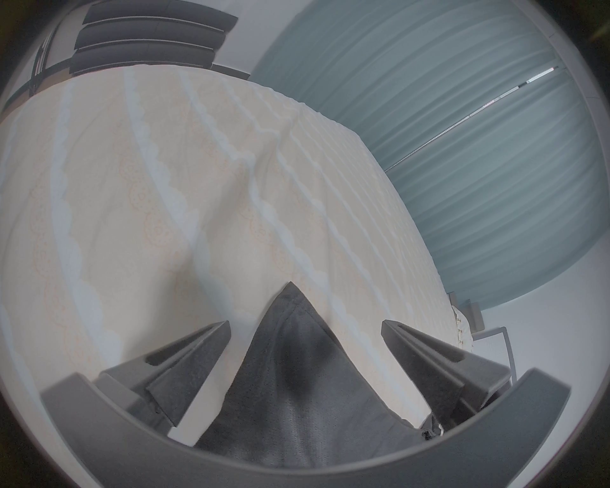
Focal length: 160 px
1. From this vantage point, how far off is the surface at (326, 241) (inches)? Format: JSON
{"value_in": 7.1}
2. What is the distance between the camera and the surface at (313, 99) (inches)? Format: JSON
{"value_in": 45.1}
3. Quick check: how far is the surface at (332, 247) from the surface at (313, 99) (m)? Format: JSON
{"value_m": 1.585}
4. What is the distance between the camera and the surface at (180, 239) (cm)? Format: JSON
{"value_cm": 8.7}
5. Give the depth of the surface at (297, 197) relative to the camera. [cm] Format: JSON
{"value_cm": 18.0}
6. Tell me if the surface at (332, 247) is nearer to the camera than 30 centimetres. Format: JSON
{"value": true}
